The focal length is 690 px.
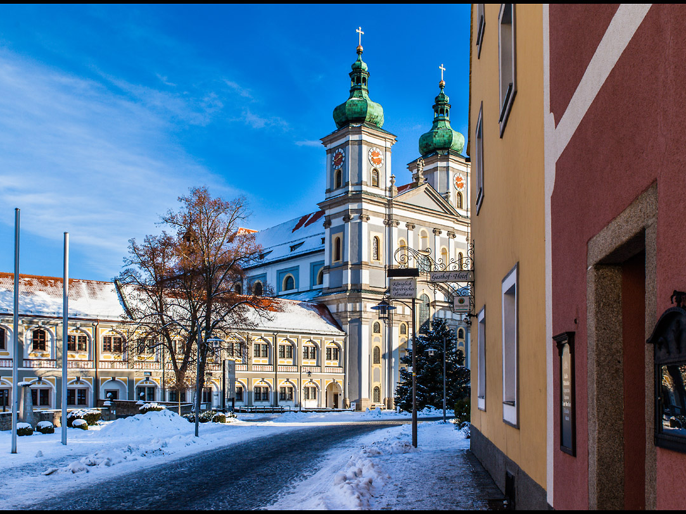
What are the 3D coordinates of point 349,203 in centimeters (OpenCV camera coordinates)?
(61, -470, 6063)

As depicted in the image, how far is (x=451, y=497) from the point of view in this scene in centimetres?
950

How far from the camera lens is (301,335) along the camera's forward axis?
56.4 m

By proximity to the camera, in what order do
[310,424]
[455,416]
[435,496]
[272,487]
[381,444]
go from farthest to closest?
[310,424] → [455,416] → [381,444] → [272,487] → [435,496]

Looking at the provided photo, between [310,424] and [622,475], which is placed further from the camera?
[310,424]

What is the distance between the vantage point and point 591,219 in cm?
444

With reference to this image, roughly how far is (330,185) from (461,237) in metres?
14.4

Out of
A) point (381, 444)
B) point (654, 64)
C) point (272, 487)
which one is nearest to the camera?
point (654, 64)

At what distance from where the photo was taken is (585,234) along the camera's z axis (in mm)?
4635

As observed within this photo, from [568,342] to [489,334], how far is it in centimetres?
636

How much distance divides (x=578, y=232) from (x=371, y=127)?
5803cm

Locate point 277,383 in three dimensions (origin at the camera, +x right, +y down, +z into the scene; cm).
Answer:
(-514, 996, 5435)

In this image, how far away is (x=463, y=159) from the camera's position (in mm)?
72264

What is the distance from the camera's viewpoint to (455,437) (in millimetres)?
20880

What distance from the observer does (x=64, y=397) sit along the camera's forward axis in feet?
68.5

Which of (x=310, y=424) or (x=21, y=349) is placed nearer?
(x=310, y=424)

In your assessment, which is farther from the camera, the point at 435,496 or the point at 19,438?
the point at 19,438

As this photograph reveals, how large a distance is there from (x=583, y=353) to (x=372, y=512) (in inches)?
184

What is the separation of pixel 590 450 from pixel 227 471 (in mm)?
11005

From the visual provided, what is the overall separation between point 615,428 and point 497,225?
19.5 feet

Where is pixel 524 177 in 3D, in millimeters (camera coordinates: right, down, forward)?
(1887, -828, 7203)

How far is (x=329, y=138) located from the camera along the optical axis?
2496 inches

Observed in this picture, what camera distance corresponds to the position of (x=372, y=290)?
59954 millimetres
